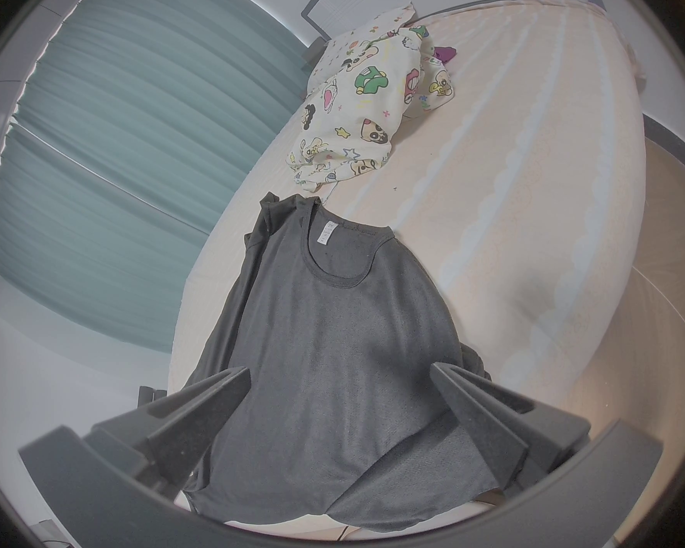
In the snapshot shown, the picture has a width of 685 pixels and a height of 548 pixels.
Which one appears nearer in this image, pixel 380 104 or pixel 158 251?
pixel 380 104

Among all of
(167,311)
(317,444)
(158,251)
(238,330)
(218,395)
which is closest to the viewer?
(218,395)

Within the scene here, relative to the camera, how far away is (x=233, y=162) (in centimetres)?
126.6

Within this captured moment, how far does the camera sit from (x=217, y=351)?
1.095ft

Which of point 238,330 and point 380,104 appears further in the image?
point 238,330

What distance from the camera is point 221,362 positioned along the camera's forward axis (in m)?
0.303

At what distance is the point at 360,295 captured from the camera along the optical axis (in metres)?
0.181

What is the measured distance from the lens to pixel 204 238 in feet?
4.793

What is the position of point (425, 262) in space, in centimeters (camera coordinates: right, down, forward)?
(6.8, -0.9, 15.7)

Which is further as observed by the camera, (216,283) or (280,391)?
(216,283)

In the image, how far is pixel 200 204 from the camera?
1.300 m

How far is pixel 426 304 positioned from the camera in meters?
0.135

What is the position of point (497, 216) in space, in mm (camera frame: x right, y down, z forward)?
(118, -42, 126)

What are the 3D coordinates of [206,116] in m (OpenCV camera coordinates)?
(-0.954, -1.109, 0.988)

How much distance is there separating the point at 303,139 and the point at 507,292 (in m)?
0.353

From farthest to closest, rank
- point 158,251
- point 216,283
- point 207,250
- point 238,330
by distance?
point 158,251 > point 207,250 > point 216,283 > point 238,330

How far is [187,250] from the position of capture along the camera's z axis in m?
1.438

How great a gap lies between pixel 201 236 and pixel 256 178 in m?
1.027

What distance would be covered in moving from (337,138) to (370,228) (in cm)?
16.0

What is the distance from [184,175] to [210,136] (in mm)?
346

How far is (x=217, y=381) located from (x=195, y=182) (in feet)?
5.597

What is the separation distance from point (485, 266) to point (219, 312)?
1.673 feet

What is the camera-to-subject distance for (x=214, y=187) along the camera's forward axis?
4.230 feet
